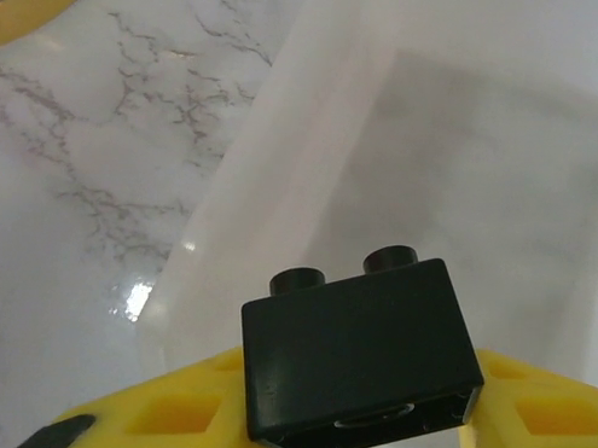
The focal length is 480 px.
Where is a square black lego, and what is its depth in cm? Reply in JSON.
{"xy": [363, 361], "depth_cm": 6.2}
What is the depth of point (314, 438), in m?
0.07
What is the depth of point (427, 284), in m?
0.07
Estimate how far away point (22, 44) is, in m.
0.22
